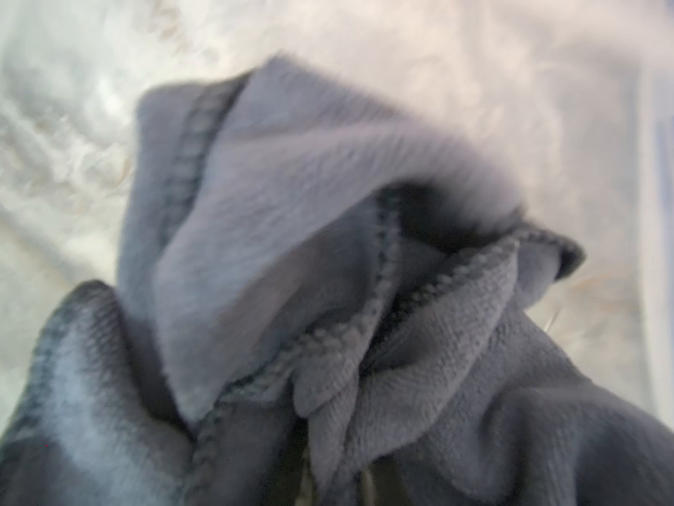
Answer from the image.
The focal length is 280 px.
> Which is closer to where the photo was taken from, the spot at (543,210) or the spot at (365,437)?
spot at (365,437)
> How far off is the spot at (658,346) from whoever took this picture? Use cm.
9.9
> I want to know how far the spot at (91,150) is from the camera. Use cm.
12.5
